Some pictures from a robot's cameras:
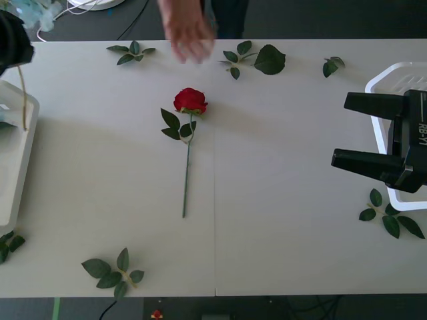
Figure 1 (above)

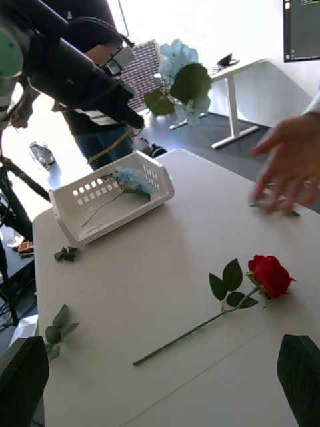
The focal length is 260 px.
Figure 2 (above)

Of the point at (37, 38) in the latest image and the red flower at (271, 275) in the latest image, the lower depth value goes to the point at (37, 38) in the latest image.
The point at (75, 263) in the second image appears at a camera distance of 763 mm.
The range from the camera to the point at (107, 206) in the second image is 957 mm.
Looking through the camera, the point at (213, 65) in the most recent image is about 2761 mm away.
